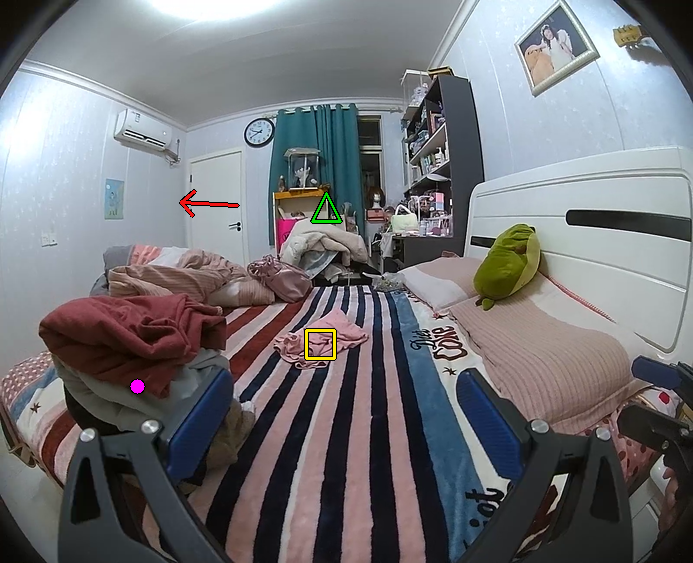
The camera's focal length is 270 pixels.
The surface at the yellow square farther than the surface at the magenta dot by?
Seen from the camera, the surface at the yellow square lies further off than the surface at the magenta dot by about 1.8 ft.

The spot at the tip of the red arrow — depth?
The spot at the tip of the red arrow appears at a camera distance of 9.8 ft.

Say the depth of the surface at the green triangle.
The distance between the lens and the surface at the green triangle is 9.6 ft.

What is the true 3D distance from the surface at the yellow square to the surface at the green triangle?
Straight-line distance, the surface at the yellow square to the surface at the green triangle: 8.1 ft.

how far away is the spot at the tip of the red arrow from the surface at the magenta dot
The surface at the magenta dot and the spot at the tip of the red arrow are 12.3 ft apart.

